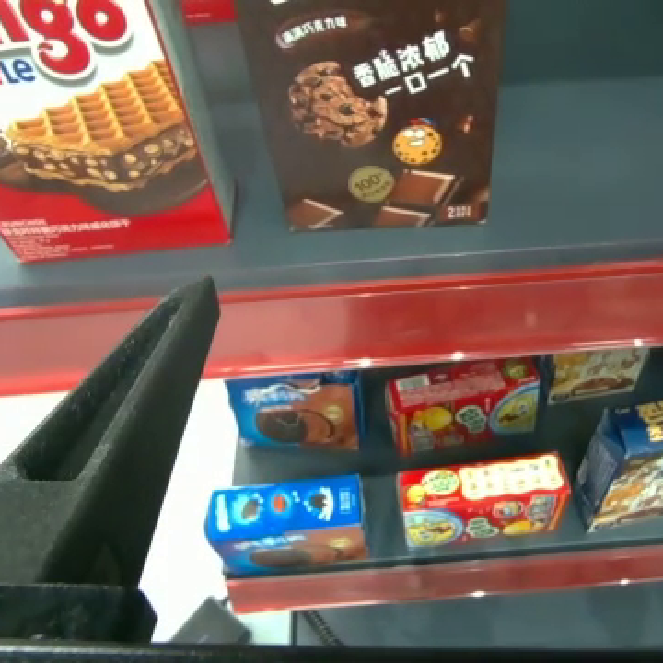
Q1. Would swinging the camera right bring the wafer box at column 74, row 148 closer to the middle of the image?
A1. no

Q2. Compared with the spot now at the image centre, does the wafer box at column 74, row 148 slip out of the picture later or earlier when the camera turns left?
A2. later

